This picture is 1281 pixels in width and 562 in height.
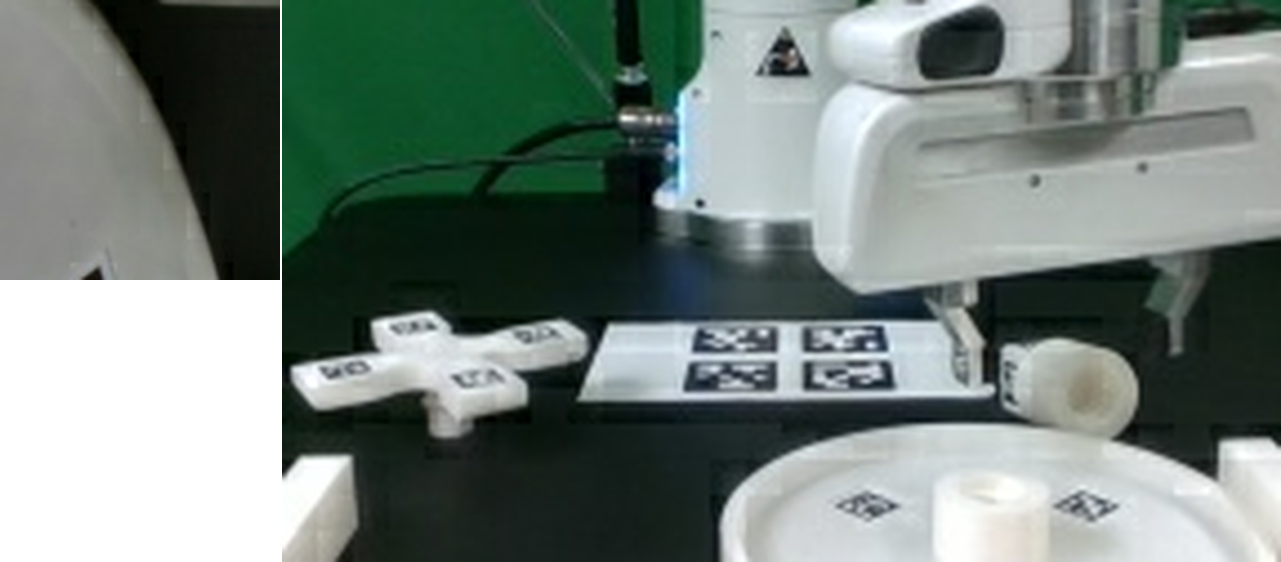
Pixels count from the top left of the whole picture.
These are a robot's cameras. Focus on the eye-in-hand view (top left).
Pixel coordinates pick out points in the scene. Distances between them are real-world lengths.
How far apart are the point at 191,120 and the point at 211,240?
2.2cm

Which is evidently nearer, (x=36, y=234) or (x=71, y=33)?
(x=71, y=33)

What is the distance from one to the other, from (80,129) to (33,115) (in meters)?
0.012

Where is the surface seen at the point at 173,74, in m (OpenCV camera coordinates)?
(0.009, -0.010, 0.129)

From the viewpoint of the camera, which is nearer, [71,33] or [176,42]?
[71,33]

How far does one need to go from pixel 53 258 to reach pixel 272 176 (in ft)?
0.211

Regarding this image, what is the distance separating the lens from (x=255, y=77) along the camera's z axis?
0.133 m

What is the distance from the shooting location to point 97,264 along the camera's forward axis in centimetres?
12.8

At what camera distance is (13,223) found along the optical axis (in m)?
0.122

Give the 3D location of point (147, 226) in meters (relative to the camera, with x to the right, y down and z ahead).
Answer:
(0.002, 0.013, 0.127)

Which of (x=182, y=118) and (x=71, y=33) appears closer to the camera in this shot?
(x=71, y=33)

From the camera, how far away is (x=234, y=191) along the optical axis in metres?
0.139

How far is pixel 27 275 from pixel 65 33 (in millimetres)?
44

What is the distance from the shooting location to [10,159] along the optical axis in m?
0.118

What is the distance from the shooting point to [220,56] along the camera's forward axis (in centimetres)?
13.0

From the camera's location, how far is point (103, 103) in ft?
0.354

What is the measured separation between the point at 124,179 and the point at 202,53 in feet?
0.095

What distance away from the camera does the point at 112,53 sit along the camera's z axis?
105mm

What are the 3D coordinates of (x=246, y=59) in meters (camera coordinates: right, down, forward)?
(0.029, -0.012, 0.132)

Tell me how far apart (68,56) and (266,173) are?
0.213 feet

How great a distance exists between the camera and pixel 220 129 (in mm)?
134
